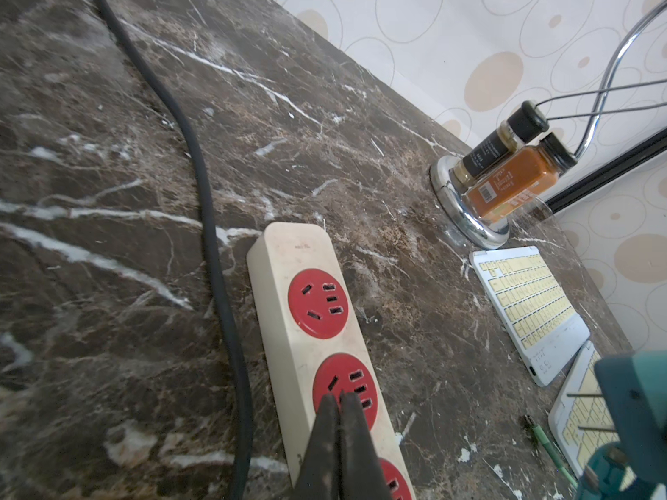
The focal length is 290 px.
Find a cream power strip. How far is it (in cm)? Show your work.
Pixel: (319, 362)
Edge pixels: (272, 385), (368, 354)
Size in the image = sqrt((368 - 272)^2 + (385 - 354)^2) = 101 px
Actual size ≈ 5.1 cm
Distance from the camera = focal length * actual size / size in the image = 290 * 5.1 / 101 = 14.6 cm
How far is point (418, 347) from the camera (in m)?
0.224
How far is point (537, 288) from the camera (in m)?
0.409
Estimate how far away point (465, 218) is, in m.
0.360
